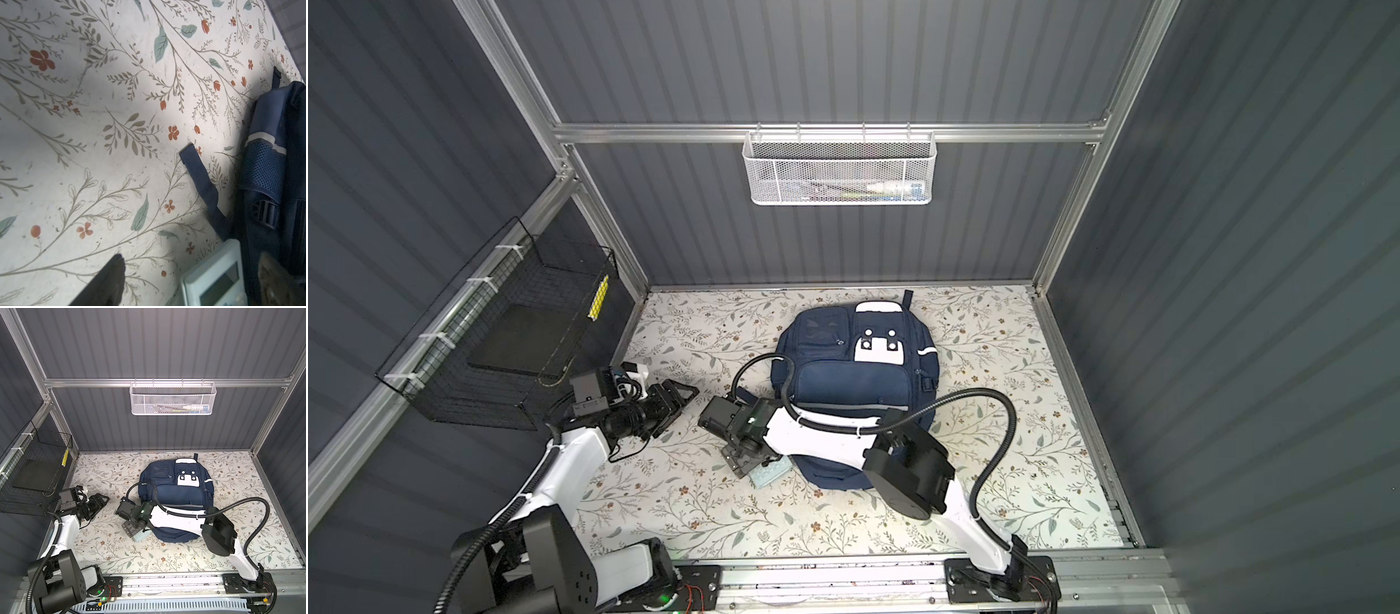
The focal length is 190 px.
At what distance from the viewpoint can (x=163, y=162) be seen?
0.213 metres

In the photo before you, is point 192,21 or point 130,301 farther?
point 192,21

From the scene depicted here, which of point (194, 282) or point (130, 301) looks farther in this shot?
point (130, 301)

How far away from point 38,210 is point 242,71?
0.318m

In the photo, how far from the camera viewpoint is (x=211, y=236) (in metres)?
0.251

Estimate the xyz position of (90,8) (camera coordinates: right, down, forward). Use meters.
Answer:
(-0.051, -0.116, 0.178)

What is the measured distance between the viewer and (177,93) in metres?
0.225

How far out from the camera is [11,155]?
0.151 meters

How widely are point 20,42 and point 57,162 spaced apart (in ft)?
0.269

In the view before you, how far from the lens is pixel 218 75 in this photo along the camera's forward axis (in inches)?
10.37

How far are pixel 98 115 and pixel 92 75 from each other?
31 mm

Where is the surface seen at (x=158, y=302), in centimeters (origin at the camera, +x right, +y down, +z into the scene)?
(0.7, 15.1, 20.6)

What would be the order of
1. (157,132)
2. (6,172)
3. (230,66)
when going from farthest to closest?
(230,66) → (157,132) → (6,172)

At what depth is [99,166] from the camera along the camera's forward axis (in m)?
0.179

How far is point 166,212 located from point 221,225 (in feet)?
0.312

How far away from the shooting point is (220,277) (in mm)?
181

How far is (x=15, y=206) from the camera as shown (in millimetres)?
151

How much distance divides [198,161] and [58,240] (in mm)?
158

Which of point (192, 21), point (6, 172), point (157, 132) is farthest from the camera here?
point (192, 21)

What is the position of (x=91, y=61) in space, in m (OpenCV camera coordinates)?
(-0.051, -0.073, 0.177)

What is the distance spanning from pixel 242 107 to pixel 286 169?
116 mm

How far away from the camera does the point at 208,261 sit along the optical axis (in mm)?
179

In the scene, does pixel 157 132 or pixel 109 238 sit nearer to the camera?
pixel 109 238
